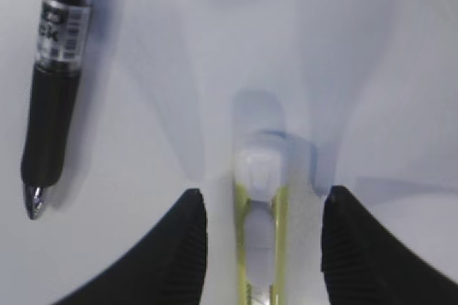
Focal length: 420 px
In gripper coordinates, how is the black pen offset from the fingertips? left 54 mm, then up 38 mm, then forward 8 mm
What distance lies between the yellow knife and the tips of the gripper? about 16 mm
